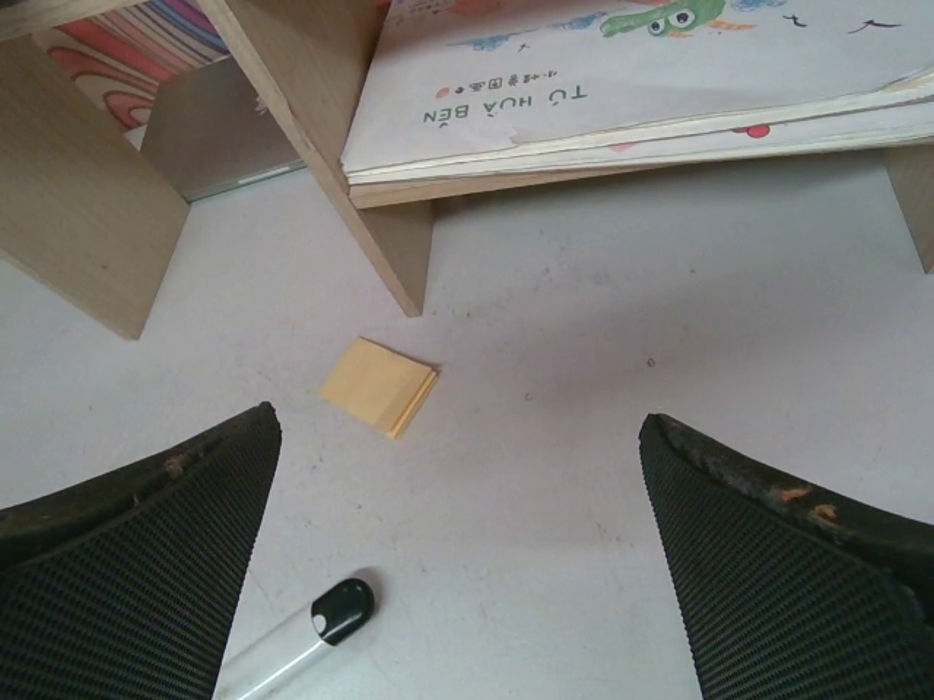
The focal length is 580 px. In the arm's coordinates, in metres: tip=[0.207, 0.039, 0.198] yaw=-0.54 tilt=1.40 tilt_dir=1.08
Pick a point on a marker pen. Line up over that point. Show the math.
Marker pen: at (292, 643)
Spot straight below the gripper: (557, 561)
Offset right in the picture ≈ -0.145 m
Offset up in the picture ≈ -0.042 m
Picture right, in the arm's axes = (cos(yaw), sin(yaw)) = (cos(-0.54), sin(-0.54)) = (0.858, -0.514)
Picture up, in the arm's axes = (-sin(yaw), cos(yaw)) = (0.514, 0.858)
Move = offset right × picture right + offset up × picture up = -0.145 × (0.858, -0.514) + (-0.042) × (0.514, 0.858) = (-0.146, 0.038) m
New position = tip + move = (0.207, 0.039) + (-0.146, 0.038) = (0.061, 0.077) m
Distance to move = √((-0.146)² + 0.038²) = 0.151 m
Lined up before moving (within 0.02 m)? 0.151 ≥ 0.02, so no
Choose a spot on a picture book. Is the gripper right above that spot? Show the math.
Picture book: at (613, 73)
Spot straight below the gripper: (557, 561)
Offset right in the picture ≈ 0.058 m
Offset up in the picture ≈ 0.198 m
Picture right, in the arm's axes = (cos(yaw), sin(yaw)) = (cos(-0.54), sin(-0.54)) = (0.858, -0.514)
Picture up, in the arm's axes = (-sin(yaw), cos(yaw)) = (0.514, 0.858)
Move = offset right × picture right + offset up × picture up = 0.058 × (0.858, -0.514) + 0.198 × (0.514, 0.858) = (0.152, 0.140) m
New position = tip + move = (0.207, 0.039) + (0.152, 0.140) = (0.359, 0.179) m
Distance to move = √(0.152² + 0.140²) = 0.207 m
Lined up (within 0.02 m)? 0.207 ≥ 0.02, so no
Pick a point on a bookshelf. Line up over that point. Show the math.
Bookshelf: at (88, 161)
Spot straight below the gripper: (557, 561)
Offset right in the picture ≈ -0.329 m
Offset up in the picture ≈ 0.287 m
Picture right, in the arm's axes = (cos(yaw), sin(yaw)) = (cos(-0.54), sin(-0.54)) = (0.858, -0.514)
Picture up, in the arm's axes = (-sin(yaw), cos(yaw)) = (0.514, 0.858)
Move = offset right × picture right + offset up × picture up = -0.329 × (0.858, -0.514) + 0.287 × (0.514, 0.858) = (-0.135, 0.415) m
New position = tip + move = (0.207, 0.039) + (-0.135, 0.415) = (0.072, 0.454) m
Distance to move = √((-0.135)² + 0.415²) = 0.436 m
Lined up before moving (within 0.02 m)? 0.436 ≥ 0.02, so no
